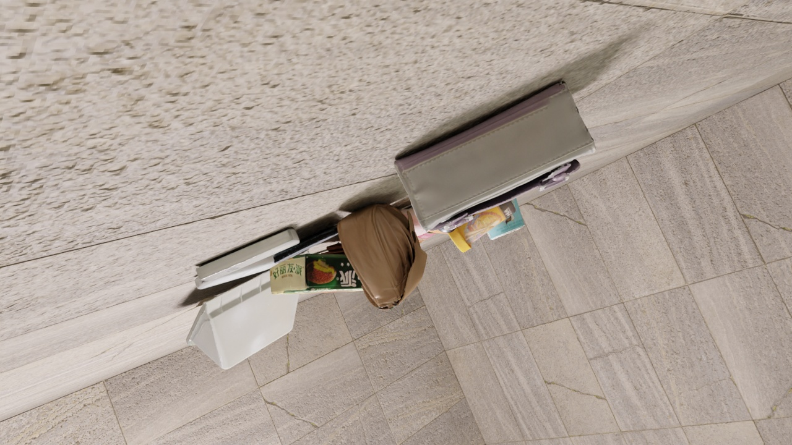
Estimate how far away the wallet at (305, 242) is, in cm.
84.0
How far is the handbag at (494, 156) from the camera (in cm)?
64.6
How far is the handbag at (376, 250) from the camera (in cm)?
84.3
